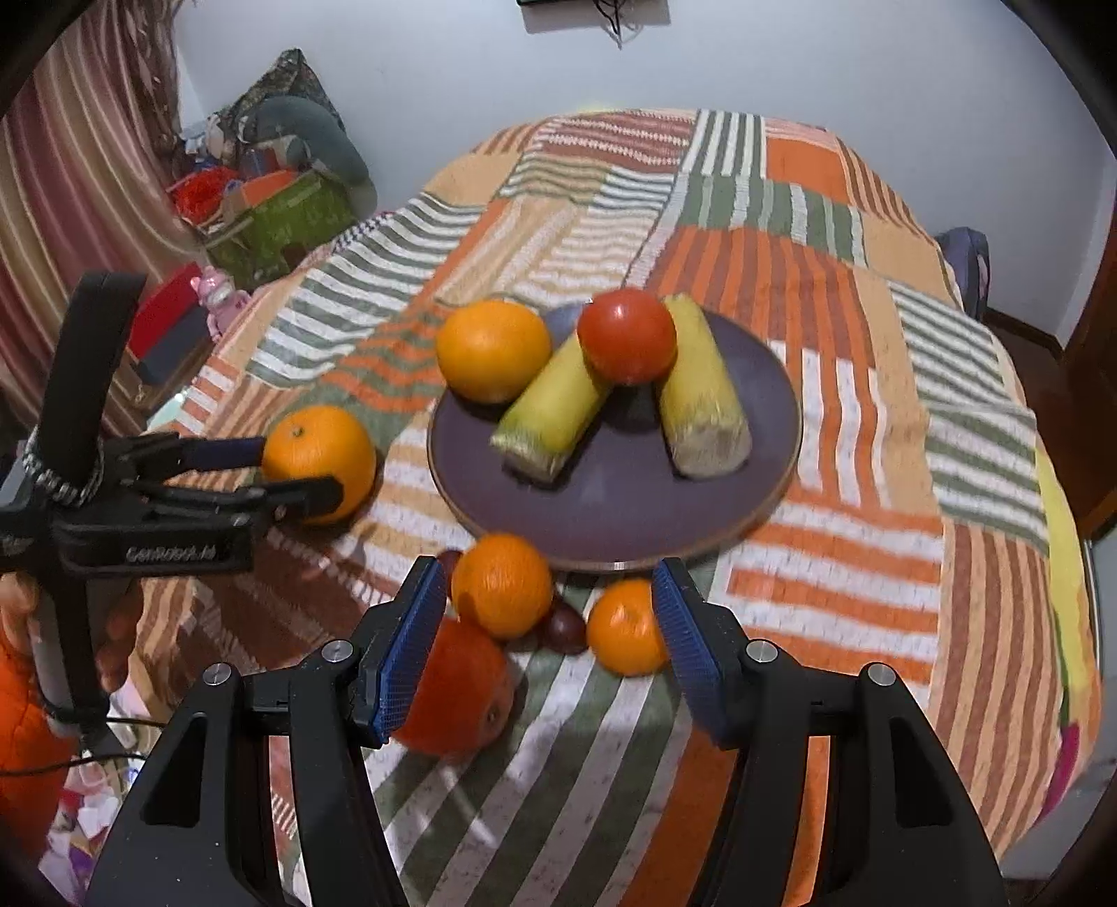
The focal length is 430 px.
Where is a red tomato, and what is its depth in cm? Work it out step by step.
Position in the image: (626, 332)
Endpoints: (582, 350), (673, 323)
Size in pixels = sqrt((673 - 582)^2 + (350 - 323)^2) = 95 px
Actual size ≈ 4.3 cm
Depth = focal length * actual size / size in pixels = 430 * 4.3 / 95 = 19.5 cm
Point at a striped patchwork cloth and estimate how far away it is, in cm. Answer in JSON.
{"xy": [699, 215], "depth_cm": 36.7}
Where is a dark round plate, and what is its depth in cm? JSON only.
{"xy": [618, 508], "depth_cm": 18.9}
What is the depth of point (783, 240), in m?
0.318
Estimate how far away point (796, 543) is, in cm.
16.1
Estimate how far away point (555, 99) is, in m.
0.962
